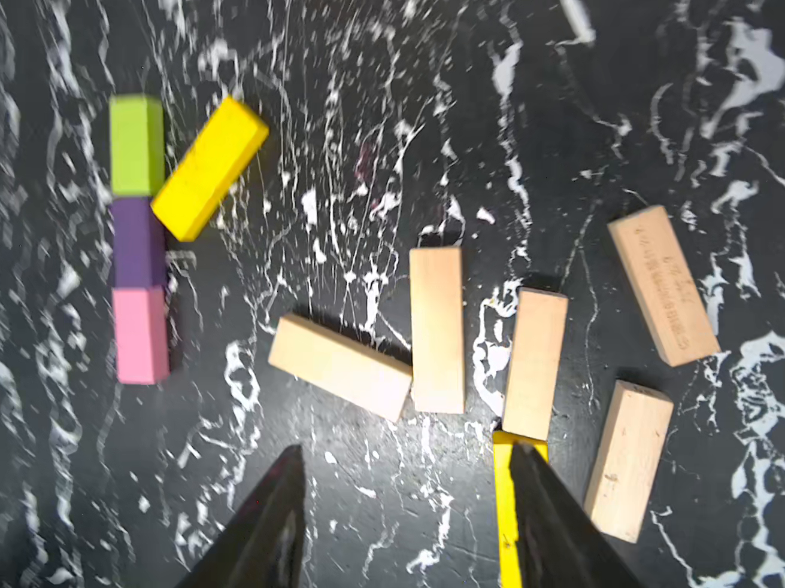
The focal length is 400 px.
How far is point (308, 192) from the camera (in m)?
0.26
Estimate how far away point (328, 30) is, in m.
0.26
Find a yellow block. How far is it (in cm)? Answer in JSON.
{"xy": [234, 133], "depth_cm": 25.6}
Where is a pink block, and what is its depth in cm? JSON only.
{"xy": [138, 305], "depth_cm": 27.4}
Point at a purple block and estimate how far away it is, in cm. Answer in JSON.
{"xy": [138, 233], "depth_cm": 27.3}
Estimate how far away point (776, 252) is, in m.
0.21
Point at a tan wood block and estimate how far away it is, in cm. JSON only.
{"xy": [645, 240], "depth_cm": 20.8}
